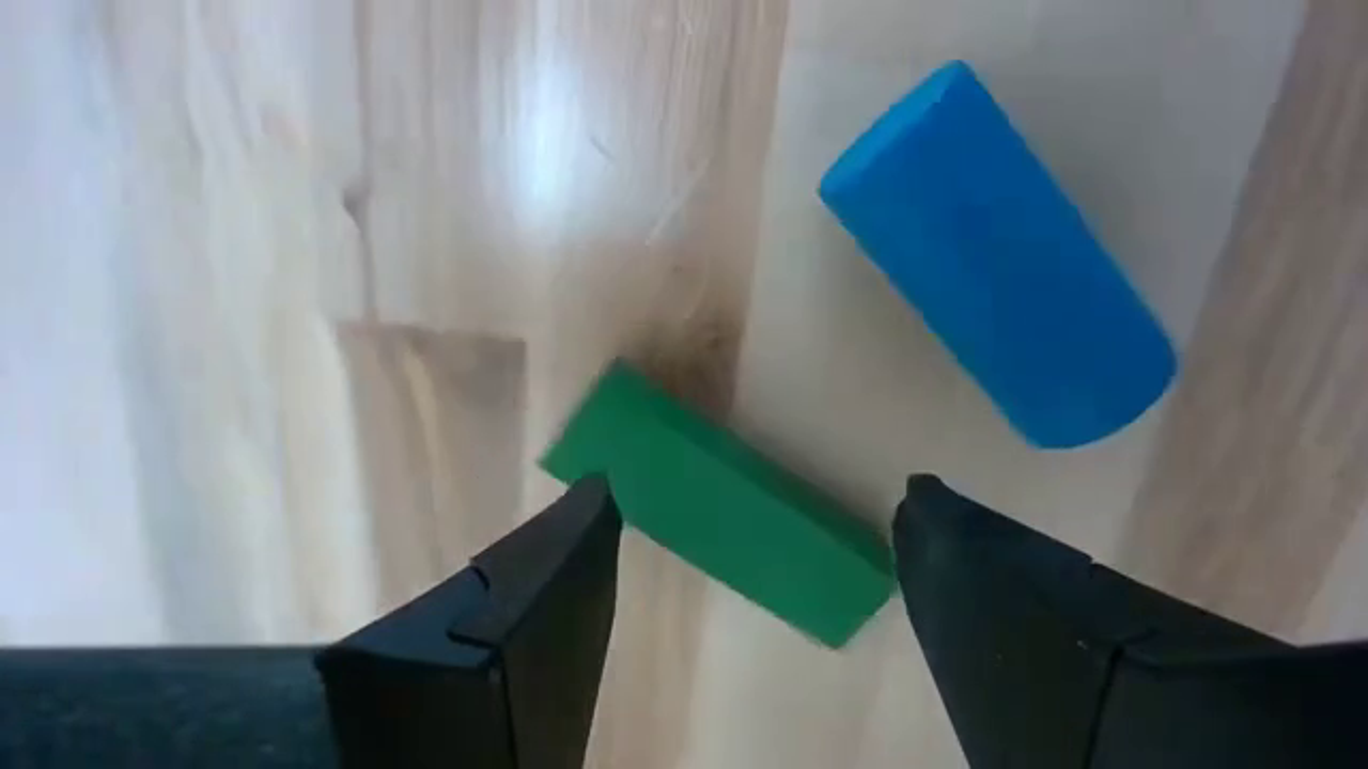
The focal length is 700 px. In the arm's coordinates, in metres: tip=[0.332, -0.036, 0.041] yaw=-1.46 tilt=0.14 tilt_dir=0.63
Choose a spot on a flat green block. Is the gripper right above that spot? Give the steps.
Flat green block: pixel (717, 505)
Where the gripper would land: (751, 448)
Offset right in the image ≈ -0.006 m
Offset up in the image ≈ -0.010 m
Image right, in the arm's axes = (cos(yaw), sin(yaw)) = (cos(-1.46), sin(-1.46)) = (0.111, -0.994)
Image up, in the arm's axes = (-sin(yaw), cos(yaw)) = (0.994, 0.111)
Move = offset right × image right + offset up × image up = -0.006 × (0.111, -0.994) + (-0.010) × (0.994, 0.111) = (-0.011, 0.005) m
New position = tip + move = (0.332, -0.036) + (-0.011, 0.005) = (0.321, -0.031) m
Length of the move = √((-0.011)² + 0.005²) = 0.012 m
Lined up (within 0.02 m)? 0.012 < 0.02, so yes
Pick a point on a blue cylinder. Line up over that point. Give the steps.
Blue cylinder: pixel (997, 257)
Where the gripper would land: (751, 448)
Offset right in the image ≈ 0.038 m
Offset up in the image ≈ 0.039 m
Image right, in the arm's axes = (cos(yaw), sin(yaw)) = (cos(-1.46), sin(-1.46)) = (0.111, -0.994)
Image up, in the arm's axes = (-sin(yaw), cos(yaw)) = (0.994, 0.111)
Move = offset right × image right + offset up × image up = 0.038 × (0.111, -0.994) + 0.039 × (0.994, 0.111) = (0.043, -0.033) m
New position = tip + move = (0.332, -0.036) + (0.043, -0.033) = (0.375, -0.069) m
Length of the move = √(0.043² + (-0.033)²) = 0.054 m
Lined up to begin with (within 0.02 m)? 0.054 ≥ 0.02, so no
